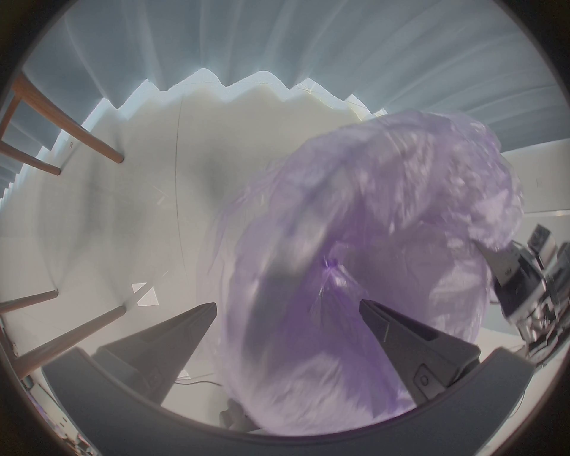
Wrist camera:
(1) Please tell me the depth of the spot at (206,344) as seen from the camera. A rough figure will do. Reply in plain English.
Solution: Close to 337mm.
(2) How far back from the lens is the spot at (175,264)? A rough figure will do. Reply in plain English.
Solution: Roughly 335mm from the viewpoint.
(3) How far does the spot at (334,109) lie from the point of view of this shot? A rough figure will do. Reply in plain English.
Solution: 497mm or so.
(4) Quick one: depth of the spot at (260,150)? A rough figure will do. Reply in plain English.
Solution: It's about 410mm away.
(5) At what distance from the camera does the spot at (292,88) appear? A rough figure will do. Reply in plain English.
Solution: It's about 444mm away.
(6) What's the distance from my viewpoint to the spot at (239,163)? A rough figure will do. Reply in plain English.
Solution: That's 391mm.
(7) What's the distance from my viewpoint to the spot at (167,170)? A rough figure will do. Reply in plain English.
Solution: Its depth is about 329mm.
